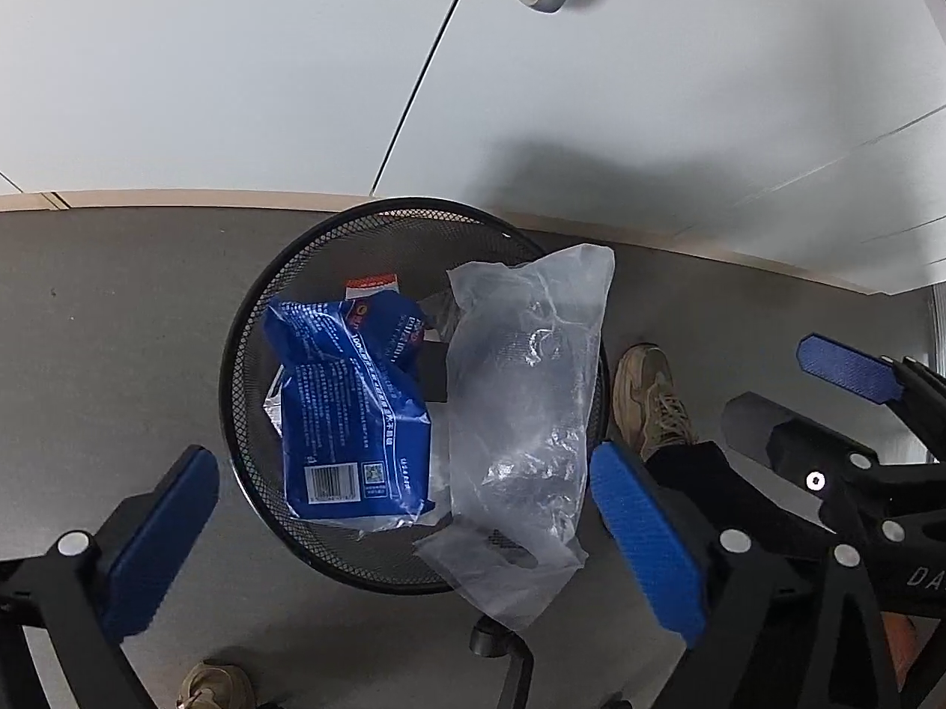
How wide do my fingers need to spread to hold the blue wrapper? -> The physical width of the blue wrapper comes out to 7.6cm.
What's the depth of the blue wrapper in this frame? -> Seen from the camera, the blue wrapper lies at a depth of 24.3cm.
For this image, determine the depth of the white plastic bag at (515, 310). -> Looking through the camera, the white plastic bag at (515, 310) is about 25.0cm away.
